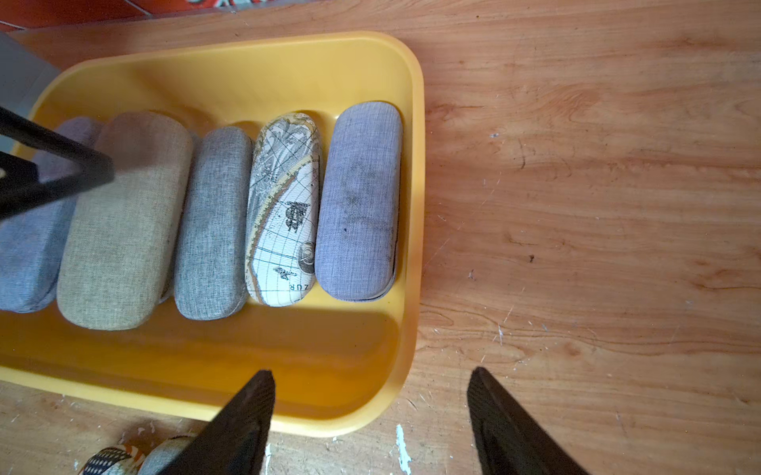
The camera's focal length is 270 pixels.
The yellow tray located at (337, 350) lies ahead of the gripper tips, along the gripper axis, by 9 centimeters.
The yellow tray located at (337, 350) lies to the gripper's left.
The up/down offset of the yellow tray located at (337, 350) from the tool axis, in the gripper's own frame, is 9 centimeters down.
